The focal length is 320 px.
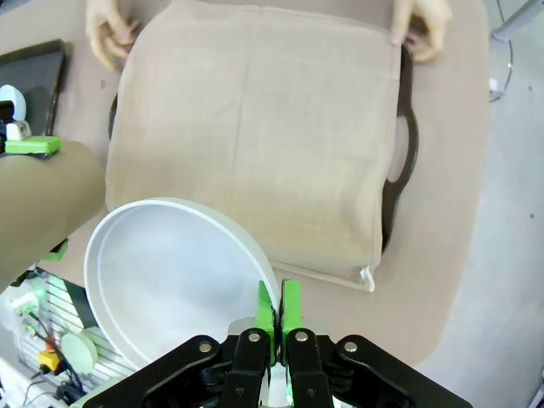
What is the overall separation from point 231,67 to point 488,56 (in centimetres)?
37.0

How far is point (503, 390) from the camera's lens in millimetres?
1196

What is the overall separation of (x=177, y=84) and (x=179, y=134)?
0.073 metres

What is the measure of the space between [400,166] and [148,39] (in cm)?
39.9

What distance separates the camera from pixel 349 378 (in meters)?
0.090

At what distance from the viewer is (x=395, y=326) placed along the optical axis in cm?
39.9

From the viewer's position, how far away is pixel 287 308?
0.119 metres

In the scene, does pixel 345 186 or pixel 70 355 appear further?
pixel 70 355

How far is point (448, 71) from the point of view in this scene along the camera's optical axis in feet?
1.176

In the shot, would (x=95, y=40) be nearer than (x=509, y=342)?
Yes

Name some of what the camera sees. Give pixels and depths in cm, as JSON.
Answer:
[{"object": "mat", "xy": [253, 126], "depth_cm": 40.0}, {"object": "tray handle", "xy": [412, 143], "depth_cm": 34.7}]

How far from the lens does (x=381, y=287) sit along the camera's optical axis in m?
0.399

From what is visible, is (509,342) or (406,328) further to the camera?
(509,342)

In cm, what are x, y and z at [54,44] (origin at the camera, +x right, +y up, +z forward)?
(-40.6, 30.2, 43.8)

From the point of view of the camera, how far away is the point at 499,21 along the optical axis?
1051mm

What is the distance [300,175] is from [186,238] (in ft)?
0.838

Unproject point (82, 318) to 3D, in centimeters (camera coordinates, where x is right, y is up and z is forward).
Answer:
(-47.4, -28.3, 65.6)

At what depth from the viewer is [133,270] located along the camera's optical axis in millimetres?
170
